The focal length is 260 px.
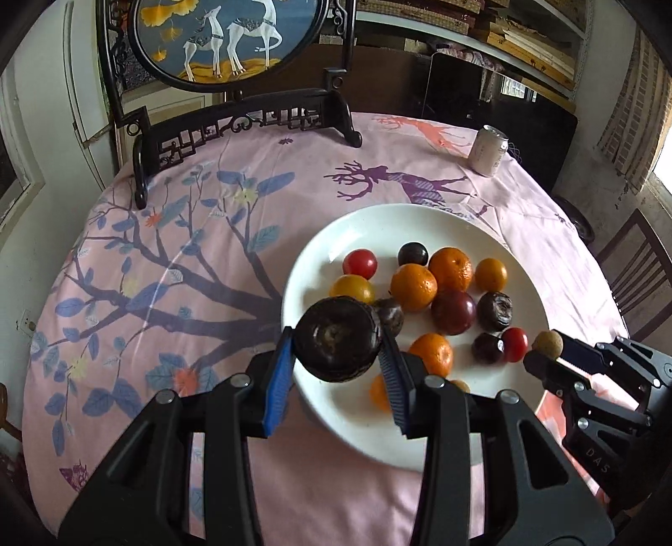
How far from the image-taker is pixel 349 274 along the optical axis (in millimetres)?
204

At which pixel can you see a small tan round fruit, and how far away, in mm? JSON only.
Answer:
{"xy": [547, 344], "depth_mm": 123}

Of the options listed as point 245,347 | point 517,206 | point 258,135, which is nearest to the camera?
point 245,347

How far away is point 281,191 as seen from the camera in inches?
12.43

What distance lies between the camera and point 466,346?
0.205m

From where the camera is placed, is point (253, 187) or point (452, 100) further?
point (452, 100)

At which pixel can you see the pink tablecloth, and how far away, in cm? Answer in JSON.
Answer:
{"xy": [189, 261], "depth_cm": 24.7}

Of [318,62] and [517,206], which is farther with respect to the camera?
[318,62]

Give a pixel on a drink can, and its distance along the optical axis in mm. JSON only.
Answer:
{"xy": [489, 150], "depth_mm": 376}

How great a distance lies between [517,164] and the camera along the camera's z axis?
0.472 meters

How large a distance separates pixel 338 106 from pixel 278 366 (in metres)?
0.455

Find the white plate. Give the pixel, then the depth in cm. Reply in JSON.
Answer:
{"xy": [318, 248], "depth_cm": 22.7}

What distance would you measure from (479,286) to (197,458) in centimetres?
29.5

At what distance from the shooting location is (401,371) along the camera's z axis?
82mm

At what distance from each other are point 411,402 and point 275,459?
0.141 m

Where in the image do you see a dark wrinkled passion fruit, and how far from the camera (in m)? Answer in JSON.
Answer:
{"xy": [337, 345], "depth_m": 0.107}

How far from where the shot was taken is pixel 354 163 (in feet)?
1.240

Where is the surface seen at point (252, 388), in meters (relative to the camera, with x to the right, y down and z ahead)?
(-0.027, 0.039, 0.073)

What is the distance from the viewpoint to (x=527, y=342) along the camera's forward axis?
182mm

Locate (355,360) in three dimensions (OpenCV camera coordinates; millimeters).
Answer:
(8, 39, 103)

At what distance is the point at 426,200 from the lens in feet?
1.083

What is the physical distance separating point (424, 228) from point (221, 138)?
401 millimetres
